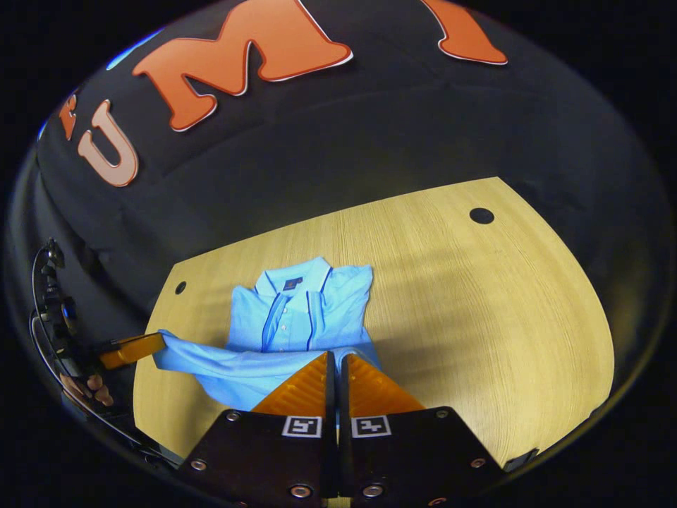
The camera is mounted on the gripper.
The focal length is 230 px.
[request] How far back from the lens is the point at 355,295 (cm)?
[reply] Somewhere near 33.7 centimeters.
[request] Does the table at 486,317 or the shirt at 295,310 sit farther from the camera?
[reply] The shirt is deeper.
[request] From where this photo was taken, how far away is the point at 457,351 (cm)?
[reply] 24.0 centimeters from the camera.
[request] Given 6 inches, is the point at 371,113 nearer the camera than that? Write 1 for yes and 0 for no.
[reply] 0
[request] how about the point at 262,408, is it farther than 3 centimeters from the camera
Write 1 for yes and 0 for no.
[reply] 1
